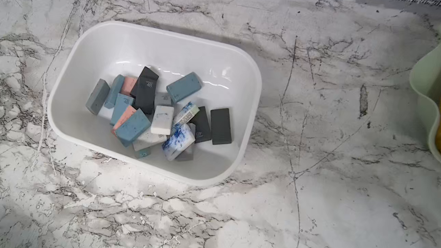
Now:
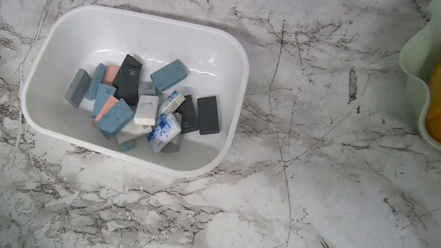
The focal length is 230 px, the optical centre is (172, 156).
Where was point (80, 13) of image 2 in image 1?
[102, 28]
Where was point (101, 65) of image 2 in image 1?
[120, 76]
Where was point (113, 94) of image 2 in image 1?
[131, 104]
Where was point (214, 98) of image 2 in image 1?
[227, 110]
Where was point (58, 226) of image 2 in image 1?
[75, 227]
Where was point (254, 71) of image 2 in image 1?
[266, 85]
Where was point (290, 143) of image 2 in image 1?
[301, 155]
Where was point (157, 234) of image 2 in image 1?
[169, 239]
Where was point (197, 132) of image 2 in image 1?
[210, 142]
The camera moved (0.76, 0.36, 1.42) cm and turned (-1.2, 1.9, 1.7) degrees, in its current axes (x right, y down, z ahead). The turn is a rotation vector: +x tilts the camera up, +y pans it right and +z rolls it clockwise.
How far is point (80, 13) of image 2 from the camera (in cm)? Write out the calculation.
Same point in image 1: (102, 28)
Lens distortion: small, but non-square pixels can throw off triangulation
Depth ≈ 29.2 cm
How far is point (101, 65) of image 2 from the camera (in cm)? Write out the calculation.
Same point in image 1: (120, 76)
Lens distortion: small, but non-square pixels can throw off triangulation
Depth ≈ 31.7 cm
